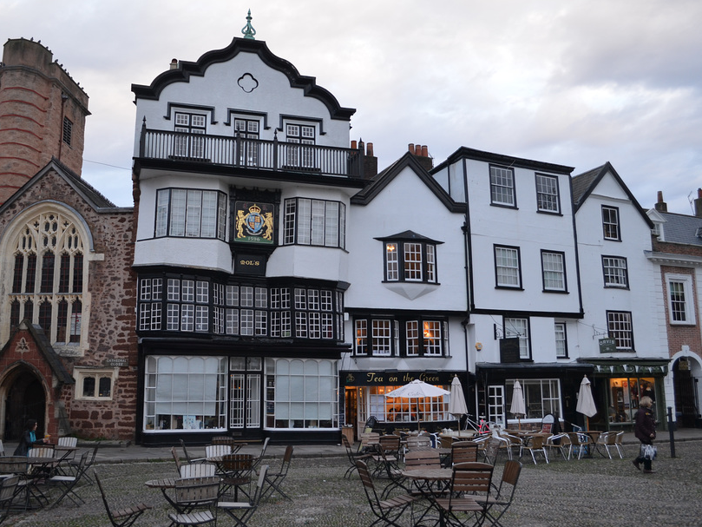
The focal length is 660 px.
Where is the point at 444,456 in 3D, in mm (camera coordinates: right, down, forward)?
(2285, 4716, 16489)

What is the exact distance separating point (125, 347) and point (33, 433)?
8.36 metres

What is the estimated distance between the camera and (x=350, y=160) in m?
25.2

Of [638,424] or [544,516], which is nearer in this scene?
[544,516]

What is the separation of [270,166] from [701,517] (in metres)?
17.6

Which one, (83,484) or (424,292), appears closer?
(83,484)

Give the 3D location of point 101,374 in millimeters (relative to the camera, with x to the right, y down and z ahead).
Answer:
(-8722, 3888, 22953)

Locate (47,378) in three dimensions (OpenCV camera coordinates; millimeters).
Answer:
(-10056, 3792, 21622)

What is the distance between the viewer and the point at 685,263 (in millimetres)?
32887

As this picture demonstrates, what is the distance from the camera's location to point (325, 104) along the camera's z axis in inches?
1042

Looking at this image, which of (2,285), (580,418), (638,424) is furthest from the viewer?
(580,418)

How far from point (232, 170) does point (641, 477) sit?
1561cm

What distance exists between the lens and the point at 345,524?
418 inches

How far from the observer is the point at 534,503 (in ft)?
41.5

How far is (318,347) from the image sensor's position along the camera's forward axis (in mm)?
24121

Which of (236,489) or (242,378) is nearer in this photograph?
(236,489)

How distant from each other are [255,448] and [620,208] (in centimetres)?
2073

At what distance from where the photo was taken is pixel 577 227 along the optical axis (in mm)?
30788

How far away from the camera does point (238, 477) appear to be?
439 inches

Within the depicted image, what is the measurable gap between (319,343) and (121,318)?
7128mm

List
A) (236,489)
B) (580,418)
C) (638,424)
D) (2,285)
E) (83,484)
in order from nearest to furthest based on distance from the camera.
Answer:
(236,489) → (83,484) → (638,424) → (2,285) → (580,418)

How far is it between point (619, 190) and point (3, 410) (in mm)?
27851

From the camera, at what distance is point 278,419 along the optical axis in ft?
78.0
